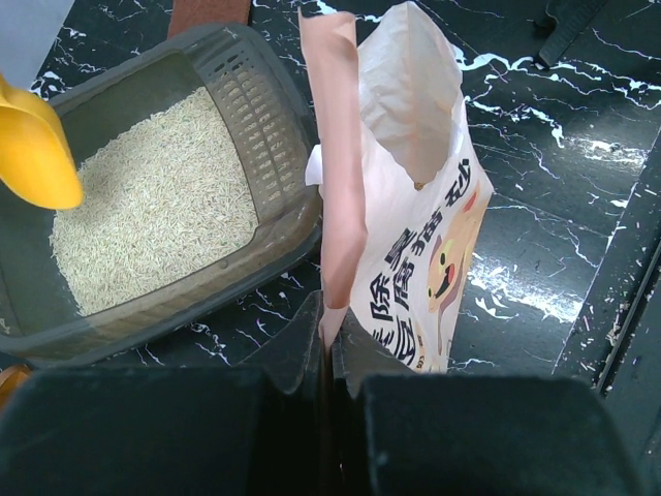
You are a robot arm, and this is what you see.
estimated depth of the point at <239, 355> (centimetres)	41.8
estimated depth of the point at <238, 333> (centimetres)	42.1
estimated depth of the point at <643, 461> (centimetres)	32.8
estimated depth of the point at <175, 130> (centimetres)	44.8
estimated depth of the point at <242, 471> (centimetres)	3.0
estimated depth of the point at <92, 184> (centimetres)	46.8
